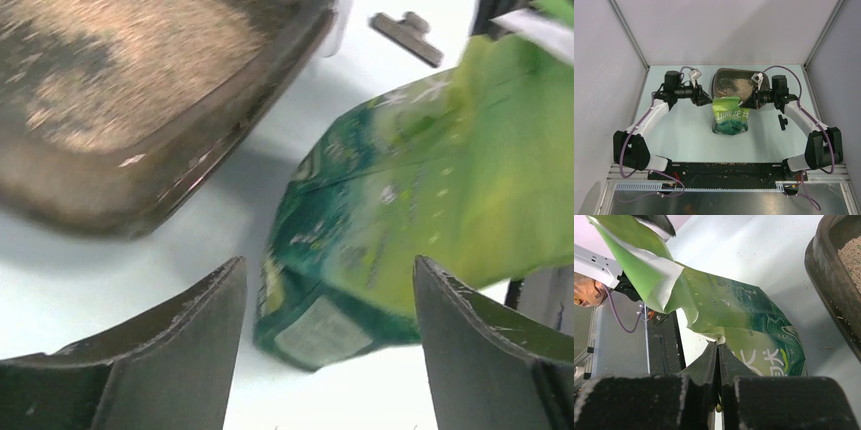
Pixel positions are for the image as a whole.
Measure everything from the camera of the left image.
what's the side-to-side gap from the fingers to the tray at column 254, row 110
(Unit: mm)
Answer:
62 left
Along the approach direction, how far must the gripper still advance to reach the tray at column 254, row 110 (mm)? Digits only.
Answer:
200
